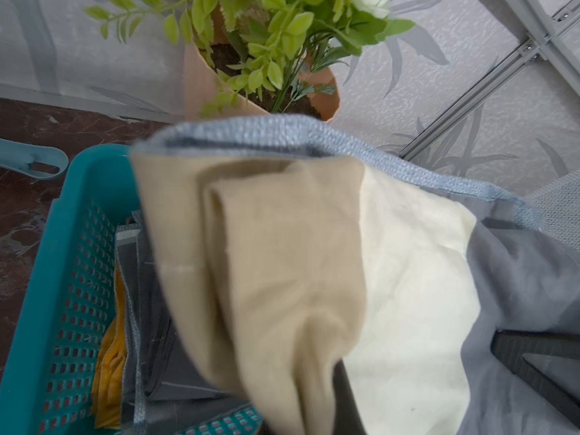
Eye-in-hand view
- The point at (277, 129) closer than the point at (515, 14)?
- yes
- How far is the point at (133, 380) located from the point at (515, 14)? No need to be exact.
- 31 inches
- Can you tell how far the point at (446, 147) is from the camera? No need to be exact.
- 27 inches
- i need the depth for the point at (127, 362)
No need to be exact.
- 9 inches
